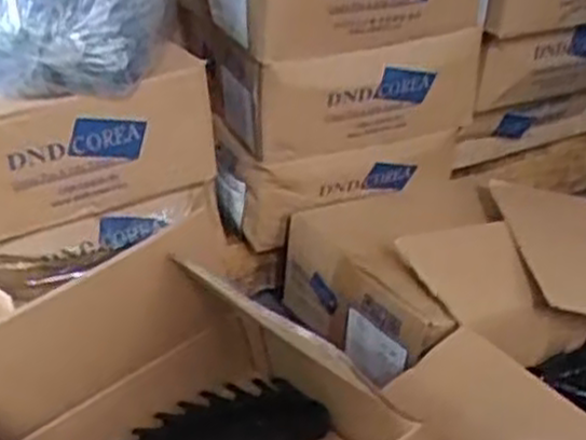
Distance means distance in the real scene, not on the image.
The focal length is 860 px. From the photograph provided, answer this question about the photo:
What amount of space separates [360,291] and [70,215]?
1.119ft

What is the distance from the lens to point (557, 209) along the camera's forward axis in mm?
1279

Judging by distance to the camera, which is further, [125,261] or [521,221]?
[521,221]

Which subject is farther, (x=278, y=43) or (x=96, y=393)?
(x=278, y=43)

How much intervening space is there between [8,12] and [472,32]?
0.56 m

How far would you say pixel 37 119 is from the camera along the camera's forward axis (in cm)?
90.5

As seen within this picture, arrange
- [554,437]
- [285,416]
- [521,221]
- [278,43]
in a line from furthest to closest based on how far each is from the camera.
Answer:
[521,221], [278,43], [285,416], [554,437]

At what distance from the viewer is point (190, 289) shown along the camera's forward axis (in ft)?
2.96

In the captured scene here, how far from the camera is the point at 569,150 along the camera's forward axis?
1.40 meters

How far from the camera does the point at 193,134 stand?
1027 mm

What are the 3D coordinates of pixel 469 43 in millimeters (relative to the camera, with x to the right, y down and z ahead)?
(226, -223, 1121)

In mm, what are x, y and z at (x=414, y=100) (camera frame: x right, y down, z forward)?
(153, -149, 1098)

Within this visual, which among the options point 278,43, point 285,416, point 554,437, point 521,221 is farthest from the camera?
point 521,221

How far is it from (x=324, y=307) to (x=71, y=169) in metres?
0.34

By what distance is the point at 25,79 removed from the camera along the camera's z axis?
36.33 inches

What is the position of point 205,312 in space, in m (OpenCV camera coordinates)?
(-0.095, 0.100, 0.923)

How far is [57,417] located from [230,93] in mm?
505

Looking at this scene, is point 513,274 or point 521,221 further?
point 521,221

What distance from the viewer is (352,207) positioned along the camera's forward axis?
1.15m

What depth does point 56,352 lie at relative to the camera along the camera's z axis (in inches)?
33.79

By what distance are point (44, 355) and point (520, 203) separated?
0.72 metres

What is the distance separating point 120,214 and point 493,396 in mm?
464

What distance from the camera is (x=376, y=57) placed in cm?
105.8
